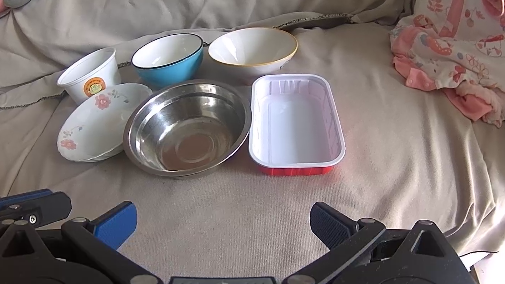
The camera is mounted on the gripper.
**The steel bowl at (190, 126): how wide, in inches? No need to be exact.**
around 7 inches

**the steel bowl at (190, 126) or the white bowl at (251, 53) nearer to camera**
the steel bowl

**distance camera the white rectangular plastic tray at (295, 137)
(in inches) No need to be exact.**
around 15 inches

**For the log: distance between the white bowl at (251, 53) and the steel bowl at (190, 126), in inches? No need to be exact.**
around 8 inches

